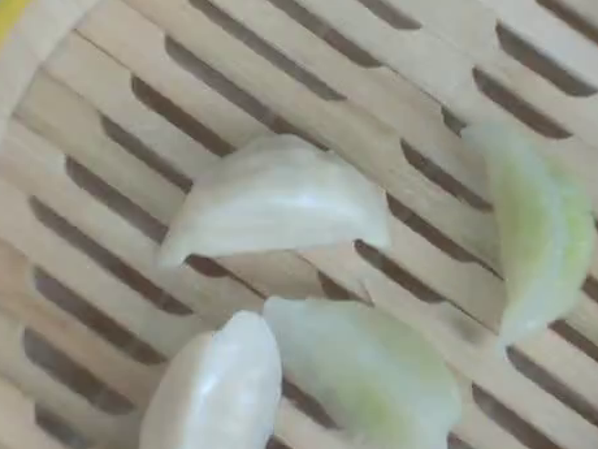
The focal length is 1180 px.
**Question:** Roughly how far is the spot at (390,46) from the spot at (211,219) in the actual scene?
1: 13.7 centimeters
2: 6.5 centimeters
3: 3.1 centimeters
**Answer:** 2

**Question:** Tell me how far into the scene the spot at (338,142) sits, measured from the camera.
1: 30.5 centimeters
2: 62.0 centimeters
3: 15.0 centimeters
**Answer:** 1

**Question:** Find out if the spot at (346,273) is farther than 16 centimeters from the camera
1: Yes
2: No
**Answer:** 1

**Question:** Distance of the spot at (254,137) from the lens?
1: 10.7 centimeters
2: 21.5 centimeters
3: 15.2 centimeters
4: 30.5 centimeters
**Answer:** 4

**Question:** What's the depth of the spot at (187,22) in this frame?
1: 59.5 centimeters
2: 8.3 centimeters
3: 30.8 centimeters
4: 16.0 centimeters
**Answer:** 3

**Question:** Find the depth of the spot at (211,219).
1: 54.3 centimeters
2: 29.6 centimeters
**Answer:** 2

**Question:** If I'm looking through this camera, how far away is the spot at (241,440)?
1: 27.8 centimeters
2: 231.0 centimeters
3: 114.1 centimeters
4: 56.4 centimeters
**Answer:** 1

